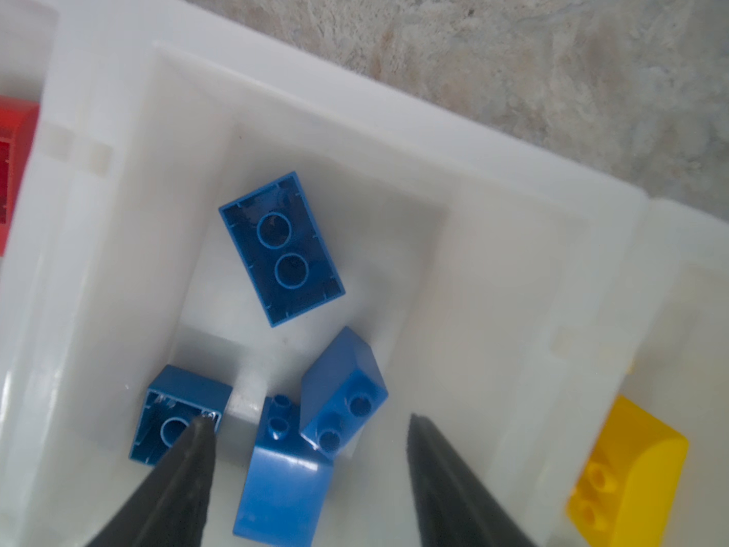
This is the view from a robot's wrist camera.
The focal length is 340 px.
Which of the blue lego at 273,230 or the yellow lego at 621,497 would a right-to-left scan of the image pass over second?
the blue lego
If a robot told to pick up whichever of the yellow lego at 621,497 or the blue lego at 273,230 is on the right grabbed the wrong one, which did it grab?
the blue lego
